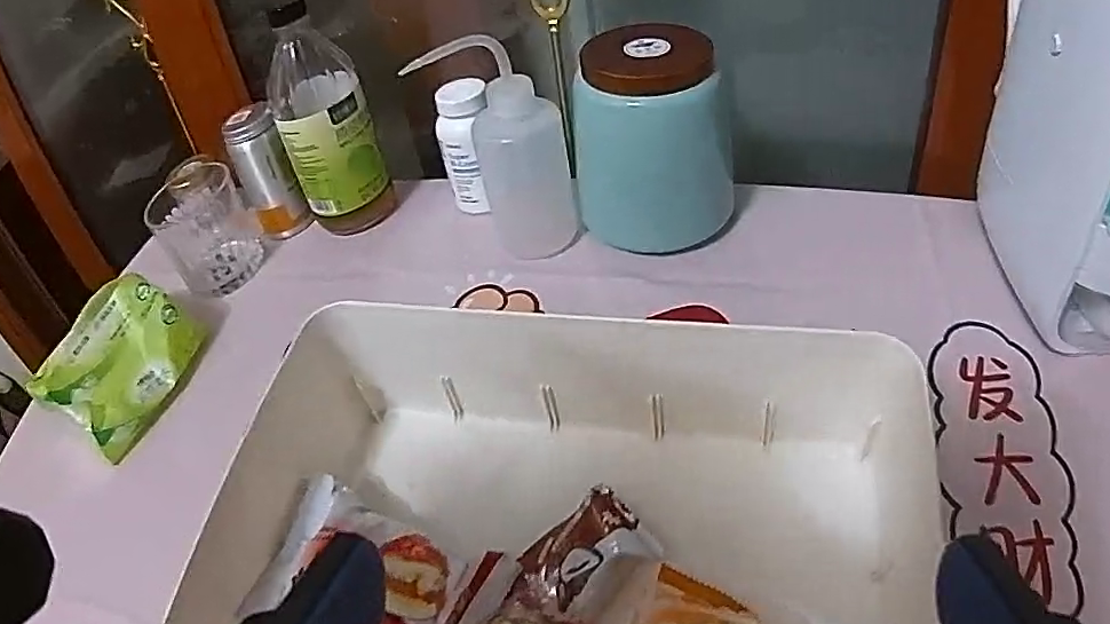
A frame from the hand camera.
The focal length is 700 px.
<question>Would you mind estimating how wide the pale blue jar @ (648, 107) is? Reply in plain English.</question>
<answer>The pale blue jar @ (648, 107) has a width of 10.1 centimeters.</answer>
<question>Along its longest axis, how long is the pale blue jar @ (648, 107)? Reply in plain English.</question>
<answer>The object referred to as the pale blue jar @ (648, 107) is roughly 15.5 centimeters long.</answer>
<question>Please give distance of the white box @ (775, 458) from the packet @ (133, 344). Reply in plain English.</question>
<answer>The white box @ (775, 458) and the packet @ (133, 344) sit about 45.2 centimeters from each other.</answer>
